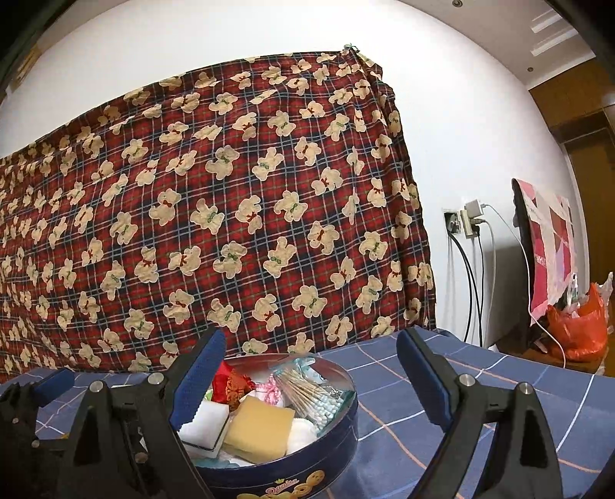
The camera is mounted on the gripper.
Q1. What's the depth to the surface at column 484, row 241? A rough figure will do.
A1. 65 centimetres

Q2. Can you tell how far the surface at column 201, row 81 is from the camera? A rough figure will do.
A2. 44 centimetres

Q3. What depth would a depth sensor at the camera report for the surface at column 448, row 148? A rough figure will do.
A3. 66 centimetres

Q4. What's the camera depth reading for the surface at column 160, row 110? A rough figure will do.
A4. 41 centimetres

